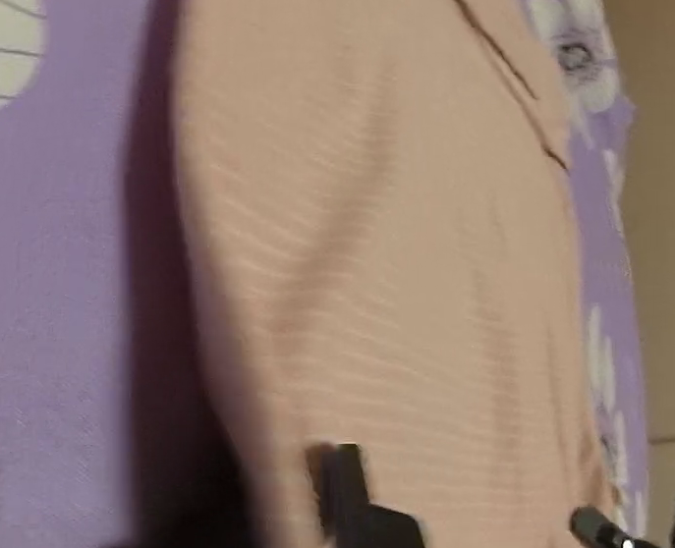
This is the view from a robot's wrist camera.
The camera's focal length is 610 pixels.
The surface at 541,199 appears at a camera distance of 36.3 cm.
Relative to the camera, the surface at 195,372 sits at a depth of 11.2 cm.
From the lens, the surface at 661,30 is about 131.9 cm away.
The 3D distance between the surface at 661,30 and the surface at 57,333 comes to 164.8 cm.
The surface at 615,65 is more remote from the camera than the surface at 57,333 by 66.8 cm.
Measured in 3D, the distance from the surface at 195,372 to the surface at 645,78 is 151.8 cm.
